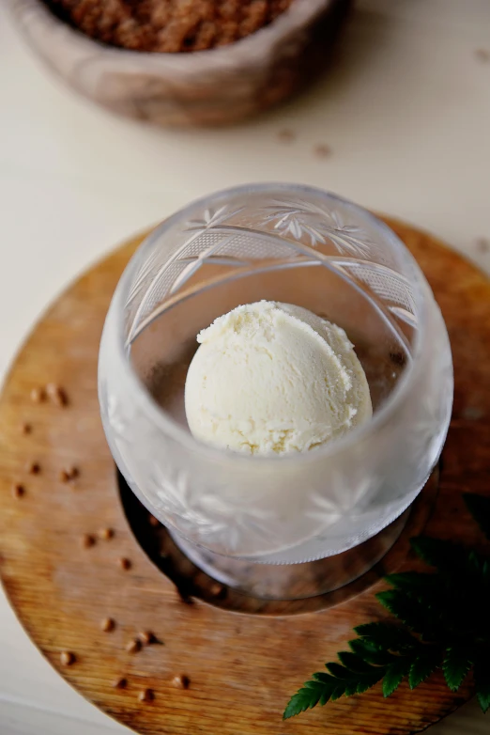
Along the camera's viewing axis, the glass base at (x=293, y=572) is 35.3 cm out.
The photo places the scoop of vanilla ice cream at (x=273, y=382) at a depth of 32.6 cm.
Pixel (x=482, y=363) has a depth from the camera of 37.3 cm.
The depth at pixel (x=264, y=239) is 35.8 cm.
